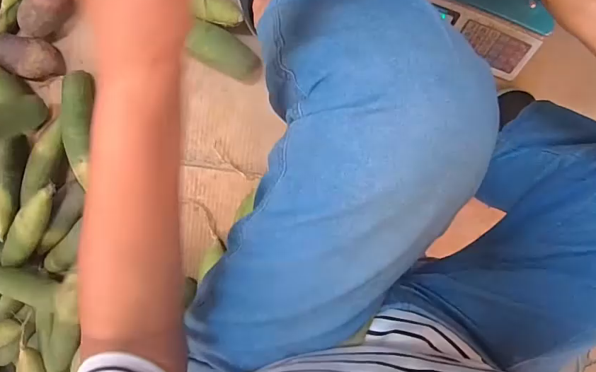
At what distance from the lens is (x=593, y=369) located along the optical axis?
0.801 metres

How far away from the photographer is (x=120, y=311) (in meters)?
0.258

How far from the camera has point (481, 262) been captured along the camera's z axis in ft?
1.336

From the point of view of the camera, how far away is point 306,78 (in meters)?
0.247

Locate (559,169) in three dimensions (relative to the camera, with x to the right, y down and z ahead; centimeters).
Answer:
(26.2, -1.8, 38.1)

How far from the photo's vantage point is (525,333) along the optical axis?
0.351 metres

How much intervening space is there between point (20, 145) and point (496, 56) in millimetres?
783

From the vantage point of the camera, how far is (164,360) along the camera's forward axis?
0.272 metres

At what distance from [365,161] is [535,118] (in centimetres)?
39.3

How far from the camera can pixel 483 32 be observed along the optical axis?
1.850 ft

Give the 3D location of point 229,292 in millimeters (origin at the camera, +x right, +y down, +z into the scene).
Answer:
(-53, 81, 325)

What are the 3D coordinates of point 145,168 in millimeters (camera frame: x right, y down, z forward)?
(-77, -9, 210)

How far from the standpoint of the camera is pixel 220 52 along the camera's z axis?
23.26 inches

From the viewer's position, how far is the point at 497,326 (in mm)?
370
